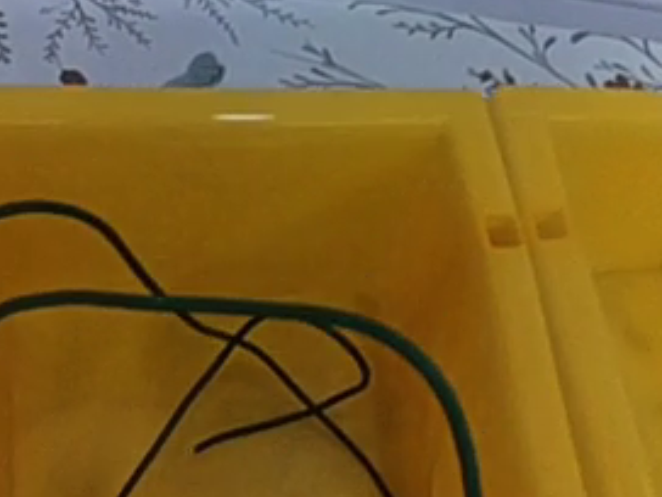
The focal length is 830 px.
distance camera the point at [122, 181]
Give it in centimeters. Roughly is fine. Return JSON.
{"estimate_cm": 16}
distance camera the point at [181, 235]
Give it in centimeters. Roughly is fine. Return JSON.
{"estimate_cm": 18}
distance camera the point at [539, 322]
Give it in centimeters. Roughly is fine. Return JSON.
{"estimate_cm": 14}
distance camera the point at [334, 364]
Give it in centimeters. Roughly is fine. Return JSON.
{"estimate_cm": 22}
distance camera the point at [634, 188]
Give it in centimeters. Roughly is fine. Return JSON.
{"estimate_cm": 19}
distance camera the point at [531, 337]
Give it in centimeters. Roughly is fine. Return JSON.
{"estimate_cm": 14}
